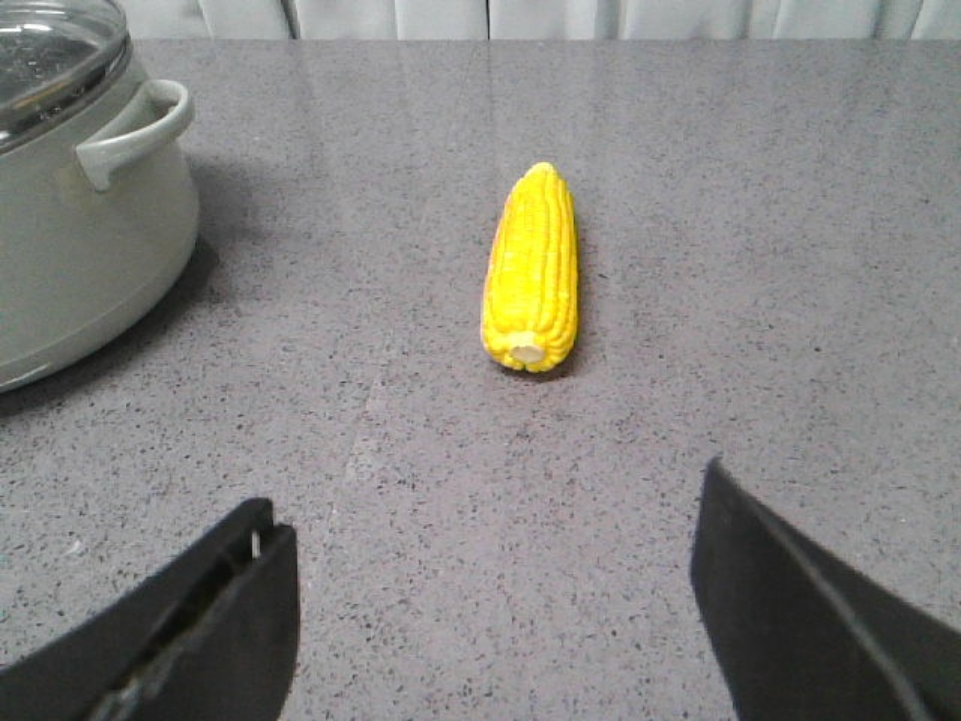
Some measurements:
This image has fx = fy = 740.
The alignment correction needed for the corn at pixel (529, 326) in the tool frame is 0.02 meters to the right and 0.05 meters down.
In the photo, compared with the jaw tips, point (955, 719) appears lower.
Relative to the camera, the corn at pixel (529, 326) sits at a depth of 0.37 meters.
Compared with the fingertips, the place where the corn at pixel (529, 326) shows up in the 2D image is higher.
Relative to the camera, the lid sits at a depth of 0.35 meters.
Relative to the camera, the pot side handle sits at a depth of 0.36 meters.
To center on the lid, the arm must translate left.
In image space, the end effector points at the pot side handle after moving up.
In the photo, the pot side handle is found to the left of the gripper.
